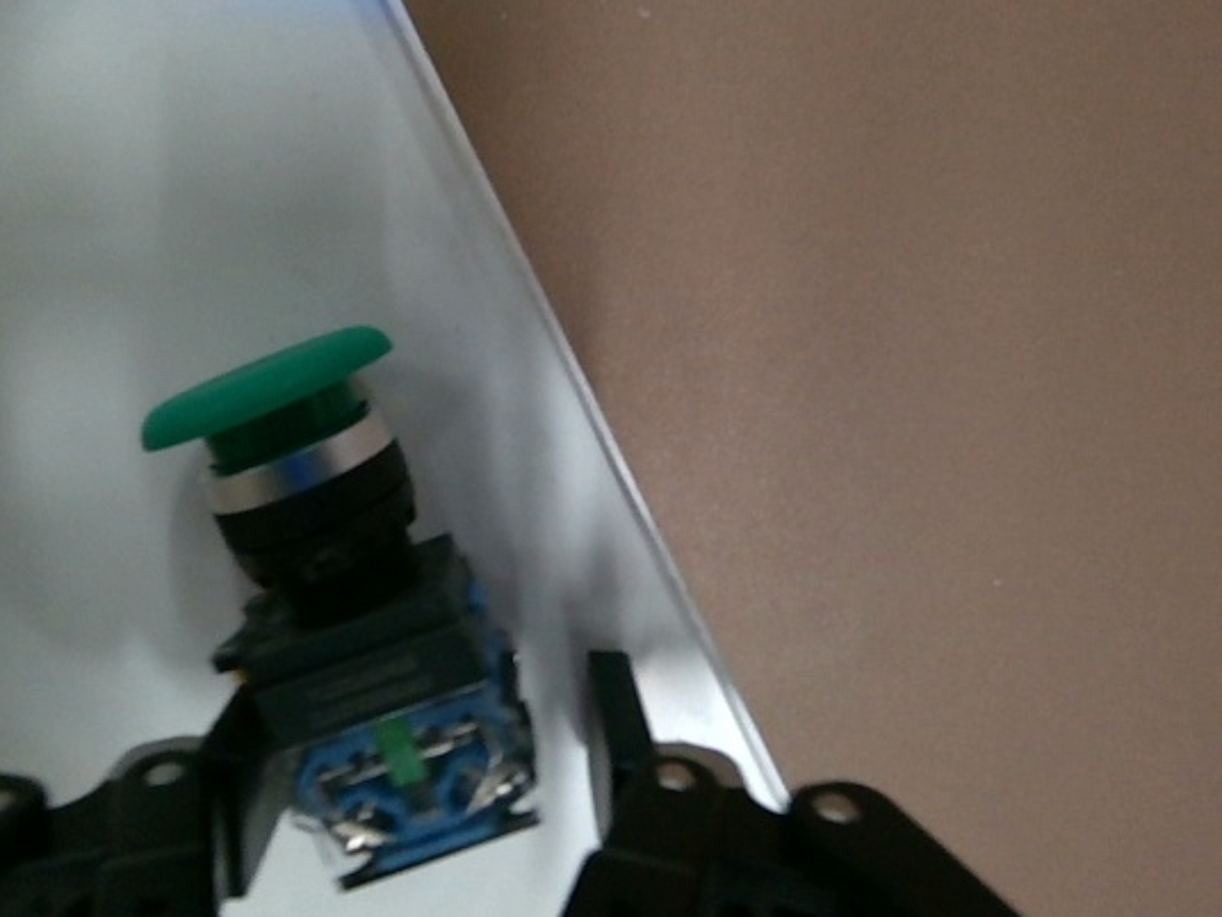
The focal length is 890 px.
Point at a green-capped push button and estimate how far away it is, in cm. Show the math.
Pixel: (283, 402)
Endpoints: (254, 361), (290, 452)
Size in pixels = √((290 - 254)² + (452 - 361)²) = 98 px
True size ≈ 1.5 cm
Depth = focal length · true size / size in pixels = 890 · 1.5 / 98 = 13.6 cm
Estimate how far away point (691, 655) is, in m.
0.155
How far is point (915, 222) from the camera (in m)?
0.229
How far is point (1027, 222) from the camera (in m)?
0.229
